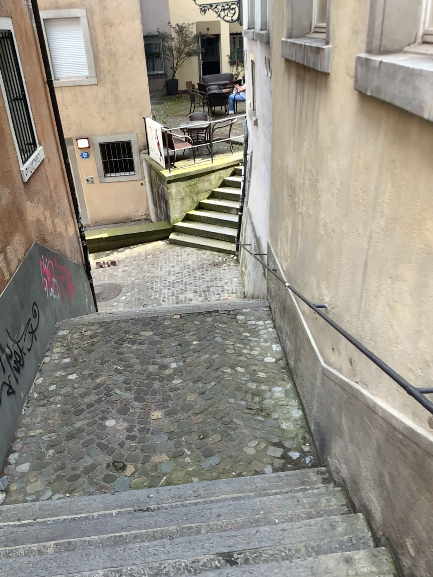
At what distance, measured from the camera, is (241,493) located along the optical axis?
2982mm

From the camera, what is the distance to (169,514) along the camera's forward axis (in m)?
2.82

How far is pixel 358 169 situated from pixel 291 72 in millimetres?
1669

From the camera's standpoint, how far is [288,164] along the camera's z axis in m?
3.82

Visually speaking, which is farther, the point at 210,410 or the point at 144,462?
the point at 210,410

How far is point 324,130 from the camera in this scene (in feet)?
9.23

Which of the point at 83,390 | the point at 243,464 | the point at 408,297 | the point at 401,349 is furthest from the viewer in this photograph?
the point at 83,390

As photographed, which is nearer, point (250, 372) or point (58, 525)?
point (58, 525)

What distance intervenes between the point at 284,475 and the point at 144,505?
3.04 feet

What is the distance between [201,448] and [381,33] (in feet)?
9.56

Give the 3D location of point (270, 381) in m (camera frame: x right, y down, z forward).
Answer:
(0.50, 0.89, 4.32)

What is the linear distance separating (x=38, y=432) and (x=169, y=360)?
1.34 m

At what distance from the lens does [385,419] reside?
2107mm

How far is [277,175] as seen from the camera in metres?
4.25

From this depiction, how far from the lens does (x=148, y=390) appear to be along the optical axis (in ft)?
14.0

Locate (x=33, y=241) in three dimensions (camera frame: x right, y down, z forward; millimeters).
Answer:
(-1864, -421, 4910)

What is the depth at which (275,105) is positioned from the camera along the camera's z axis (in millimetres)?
4086

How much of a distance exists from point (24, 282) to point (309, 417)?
9.20 feet

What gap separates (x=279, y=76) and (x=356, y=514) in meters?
3.24

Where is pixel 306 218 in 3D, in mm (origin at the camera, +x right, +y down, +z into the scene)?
(649, -453, 3408)

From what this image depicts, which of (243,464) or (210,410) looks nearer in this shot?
(243,464)

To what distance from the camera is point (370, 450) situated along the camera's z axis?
234 centimetres

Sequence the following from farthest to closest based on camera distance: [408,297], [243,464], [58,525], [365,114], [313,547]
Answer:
1. [243,464]
2. [58,525]
3. [313,547]
4. [365,114]
5. [408,297]
